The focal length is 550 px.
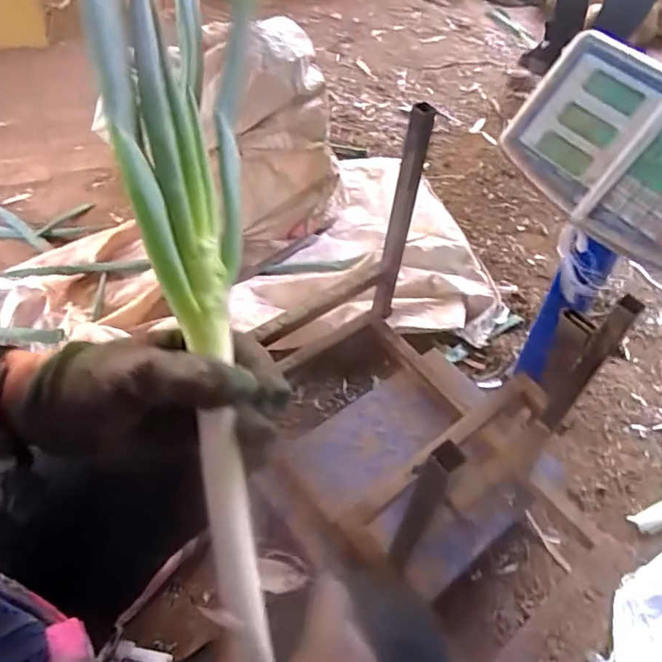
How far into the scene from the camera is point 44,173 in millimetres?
1387

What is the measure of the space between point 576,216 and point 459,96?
1.40 meters

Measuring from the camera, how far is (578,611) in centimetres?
83.1

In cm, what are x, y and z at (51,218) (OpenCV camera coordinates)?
(-65.3, -26.6, 131.5)

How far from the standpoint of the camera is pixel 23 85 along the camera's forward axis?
164.2cm

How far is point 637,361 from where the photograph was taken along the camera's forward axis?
1.12 metres

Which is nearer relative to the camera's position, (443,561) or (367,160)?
(443,561)

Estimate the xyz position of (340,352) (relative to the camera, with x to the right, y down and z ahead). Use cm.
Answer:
(1.9, 3.9, 105.6)

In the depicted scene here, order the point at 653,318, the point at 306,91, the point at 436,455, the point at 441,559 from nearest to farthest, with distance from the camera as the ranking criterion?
the point at 436,455 → the point at 441,559 → the point at 306,91 → the point at 653,318

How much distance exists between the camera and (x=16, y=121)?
59.00 inches

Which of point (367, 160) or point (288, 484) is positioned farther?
point (367, 160)

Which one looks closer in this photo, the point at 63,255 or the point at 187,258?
the point at 187,258

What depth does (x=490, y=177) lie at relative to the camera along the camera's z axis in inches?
58.26

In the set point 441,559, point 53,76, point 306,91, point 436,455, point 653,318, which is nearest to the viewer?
point 436,455

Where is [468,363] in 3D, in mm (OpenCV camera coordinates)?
(273, 63, 1084)

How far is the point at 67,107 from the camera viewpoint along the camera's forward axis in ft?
5.25

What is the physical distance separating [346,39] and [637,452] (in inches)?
65.26

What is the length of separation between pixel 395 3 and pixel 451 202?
1278mm

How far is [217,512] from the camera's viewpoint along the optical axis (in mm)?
311

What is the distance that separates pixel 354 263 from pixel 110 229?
558mm

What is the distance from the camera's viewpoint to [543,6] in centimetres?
220.1

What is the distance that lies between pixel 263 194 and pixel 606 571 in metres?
0.98

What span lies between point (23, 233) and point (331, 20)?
1.40 m
